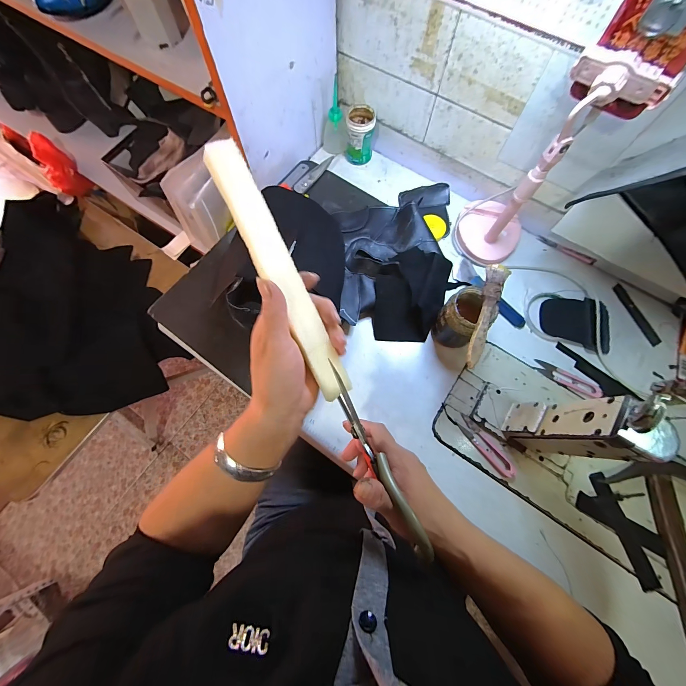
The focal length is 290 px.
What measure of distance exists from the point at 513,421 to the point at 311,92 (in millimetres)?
619

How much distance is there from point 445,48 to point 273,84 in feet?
0.83

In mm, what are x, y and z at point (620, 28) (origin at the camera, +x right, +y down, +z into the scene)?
(256, -289, 267)

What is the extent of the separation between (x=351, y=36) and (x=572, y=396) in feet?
2.19

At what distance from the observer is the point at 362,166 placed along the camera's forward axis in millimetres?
581

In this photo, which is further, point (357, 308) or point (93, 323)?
point (93, 323)

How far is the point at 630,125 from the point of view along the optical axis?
36.4 centimetres

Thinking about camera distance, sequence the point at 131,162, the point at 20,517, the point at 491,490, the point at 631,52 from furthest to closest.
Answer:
the point at 20,517 → the point at 131,162 → the point at 491,490 → the point at 631,52

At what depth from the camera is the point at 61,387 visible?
643 millimetres

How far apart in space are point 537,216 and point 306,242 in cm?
40.9

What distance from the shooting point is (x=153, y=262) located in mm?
793

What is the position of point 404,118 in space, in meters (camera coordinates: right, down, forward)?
(0.112, -0.407, 0.527)

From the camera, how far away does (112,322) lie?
2.287ft

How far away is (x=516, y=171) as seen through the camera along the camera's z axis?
1.598ft

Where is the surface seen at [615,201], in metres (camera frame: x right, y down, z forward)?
(0.413, -0.214, 0.439)

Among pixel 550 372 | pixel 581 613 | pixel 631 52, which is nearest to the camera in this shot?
pixel 581 613

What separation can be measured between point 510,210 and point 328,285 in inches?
11.68

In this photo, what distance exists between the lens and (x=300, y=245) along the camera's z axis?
1.428 ft

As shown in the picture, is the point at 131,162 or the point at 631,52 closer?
the point at 631,52

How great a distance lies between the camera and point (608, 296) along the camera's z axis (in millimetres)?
482

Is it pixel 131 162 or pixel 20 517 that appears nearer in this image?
pixel 131 162

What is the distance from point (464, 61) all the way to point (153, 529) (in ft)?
2.25

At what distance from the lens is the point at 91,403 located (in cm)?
65.9
